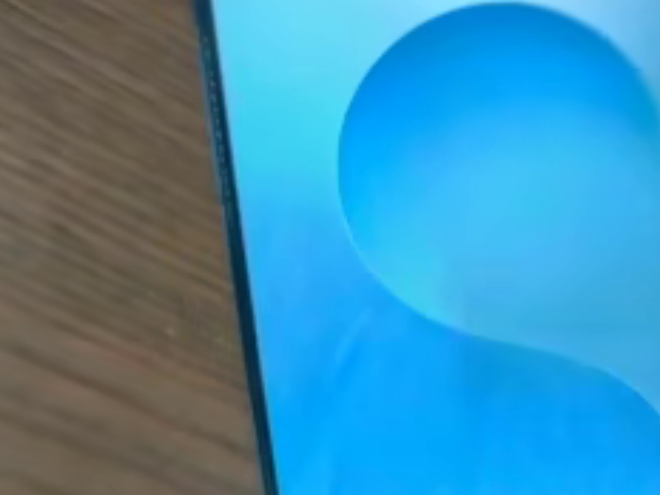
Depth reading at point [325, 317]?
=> Seen from the camera, point [325, 317] lies at a depth of 13.4 cm.
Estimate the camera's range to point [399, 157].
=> In camera coordinates, point [399, 157] has a depth of 12.5 cm.
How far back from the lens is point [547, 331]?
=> Measured from the camera, point [547, 331] is 12.9 cm away.
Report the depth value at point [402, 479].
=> The distance between the lens and point [402, 479] is 14.0 cm.
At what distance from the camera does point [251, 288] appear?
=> Looking through the camera, point [251, 288] is about 13.5 cm away.
